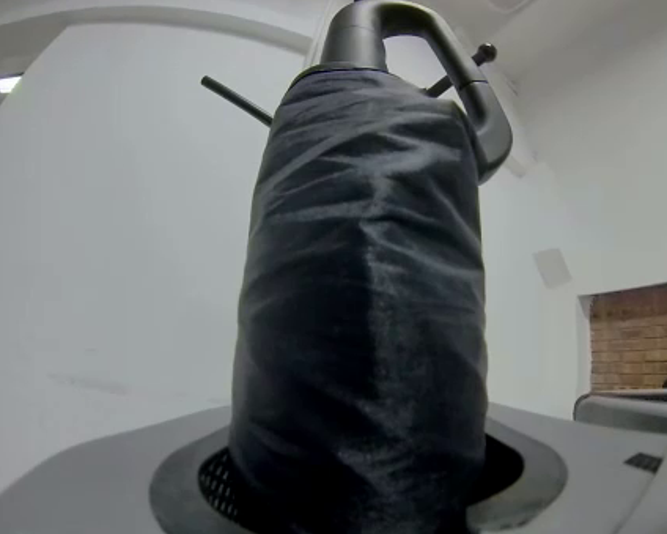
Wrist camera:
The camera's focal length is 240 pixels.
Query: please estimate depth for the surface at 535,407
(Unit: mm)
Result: 826 millimetres
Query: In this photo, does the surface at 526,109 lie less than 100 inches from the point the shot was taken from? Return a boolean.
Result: true
